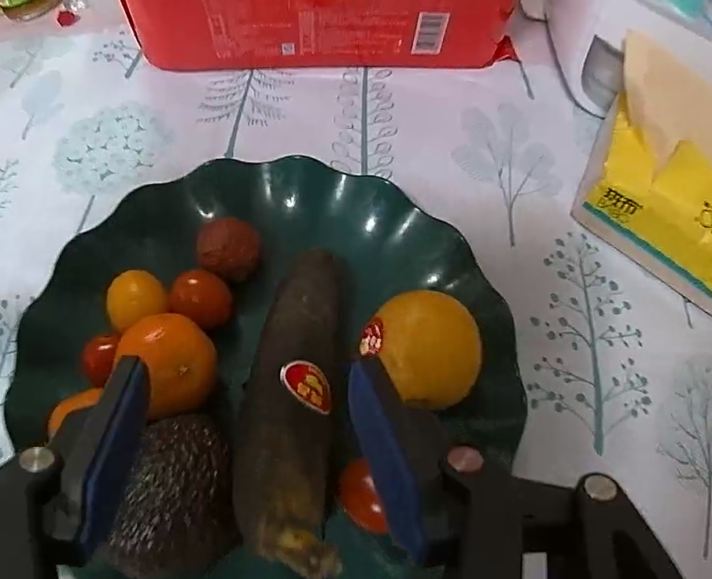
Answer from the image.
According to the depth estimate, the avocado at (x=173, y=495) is 5.8 in from the camera.
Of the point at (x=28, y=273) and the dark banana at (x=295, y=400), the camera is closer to the dark banana at (x=295, y=400).
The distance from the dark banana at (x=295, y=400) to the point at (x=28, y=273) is 7.3 in.
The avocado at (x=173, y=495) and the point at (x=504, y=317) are 6.4 in apart.
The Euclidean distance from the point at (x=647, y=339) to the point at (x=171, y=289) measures 10.8 in.
